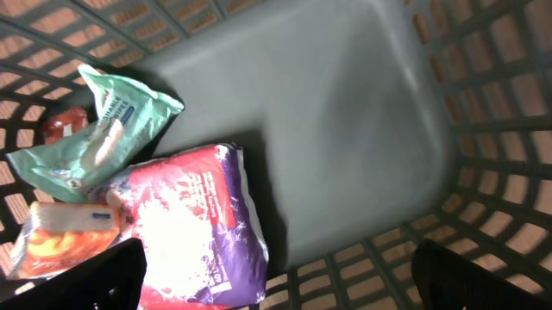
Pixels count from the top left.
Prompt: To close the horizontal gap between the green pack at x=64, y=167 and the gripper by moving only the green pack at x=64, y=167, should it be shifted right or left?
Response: Right

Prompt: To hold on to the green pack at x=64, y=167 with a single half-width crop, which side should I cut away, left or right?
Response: Right

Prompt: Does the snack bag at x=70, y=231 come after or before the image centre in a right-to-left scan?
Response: After

